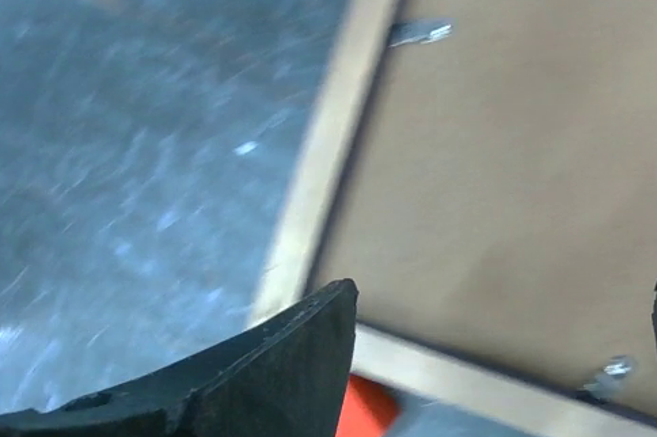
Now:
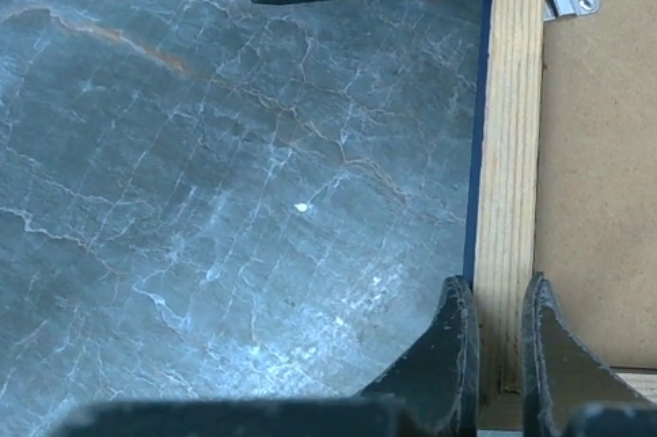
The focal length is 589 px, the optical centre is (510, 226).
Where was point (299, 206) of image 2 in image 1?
[244, 147]
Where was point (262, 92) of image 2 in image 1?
[196, 24]
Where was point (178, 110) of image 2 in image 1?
[116, 49]
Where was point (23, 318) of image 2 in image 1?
[4, 268]
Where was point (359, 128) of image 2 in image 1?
[298, 57]
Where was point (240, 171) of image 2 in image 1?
[183, 113]
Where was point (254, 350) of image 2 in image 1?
[214, 295]
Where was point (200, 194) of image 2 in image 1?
[147, 139]
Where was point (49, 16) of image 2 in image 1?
out of view
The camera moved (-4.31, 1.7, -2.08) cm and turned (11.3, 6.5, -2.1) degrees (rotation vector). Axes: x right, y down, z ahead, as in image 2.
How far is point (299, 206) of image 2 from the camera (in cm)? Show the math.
Match in image 1: (244, 147)
Lens distortion: small
Corrected for the turn = (244, 147) rotated by (-11.3, -6.5, 2.1) degrees = (163, 251)
Parallax in x = 163 - 299 = -136 px
Pixels from centre = 163 - 510 = -347 px
Depth = (focal length * move right - pixels from centre * move ahead) / parallax = (589 * (-4.31) - (-347) * (-2.08)) / (-136) = (-2538.59 - 721.76) / (-136) = -3260.35 / (-136) = 24.0 cm
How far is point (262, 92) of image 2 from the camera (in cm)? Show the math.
Match in image 1: (196, 24)
Lens distortion: small
Corrected for the turn = (196, 24) rotated by (-11.3, -6.5, 2.1) degrees = (129, 125)
Parallax in x = 129 - 262 = -133 px
Pixels from centre = 129 - 510 = -381 px
Depth = (focal length * move right - pixels from centre * move ahead) / parallax = (589 * (-4.31) - (-381) * (-2.08)) / (-133) = (-2538.59 - 792.48) / (-133) = -3331.07 / (-133) = 25.0 cm
